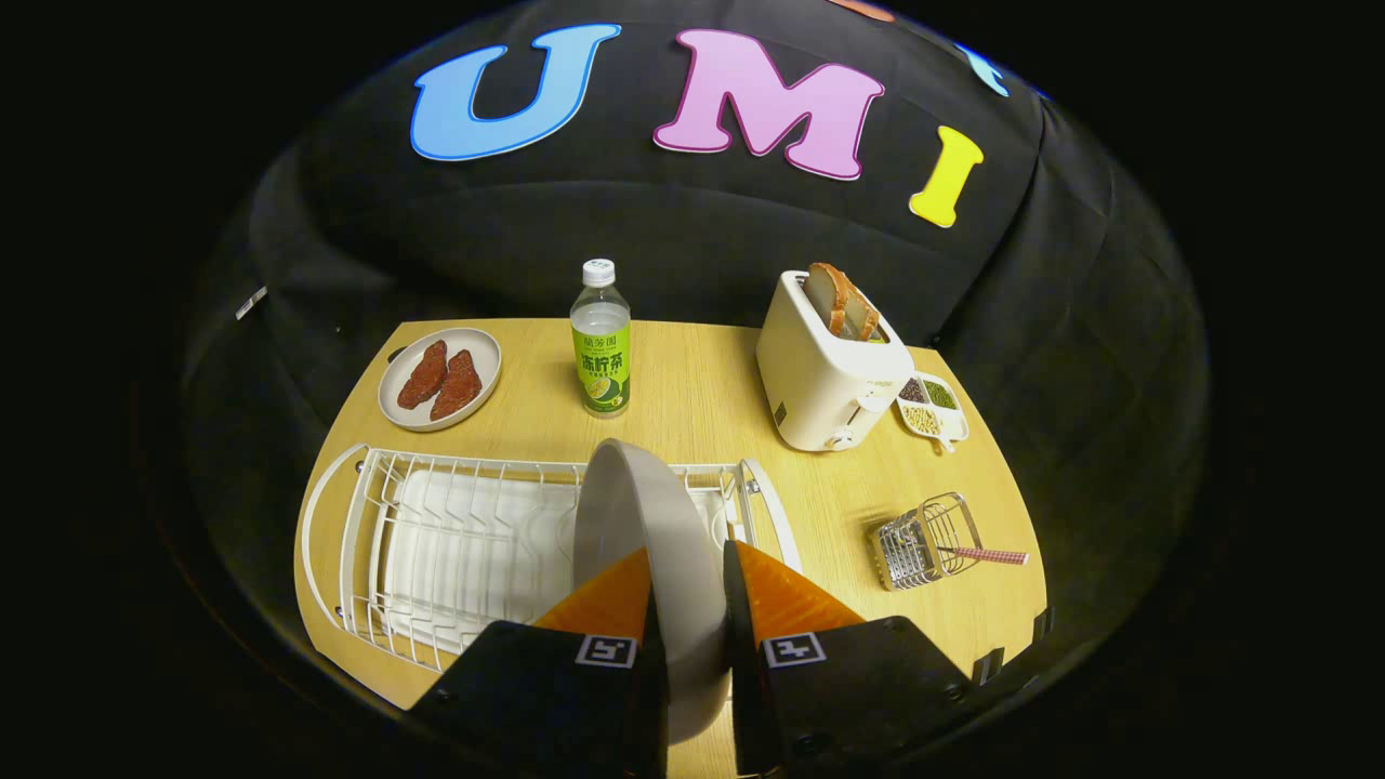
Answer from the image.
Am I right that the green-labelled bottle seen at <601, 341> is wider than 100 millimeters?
no
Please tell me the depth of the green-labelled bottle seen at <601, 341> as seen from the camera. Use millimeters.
333 millimeters
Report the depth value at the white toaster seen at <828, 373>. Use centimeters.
33.6 centimeters
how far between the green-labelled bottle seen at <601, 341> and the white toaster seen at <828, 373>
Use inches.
8.9 inches
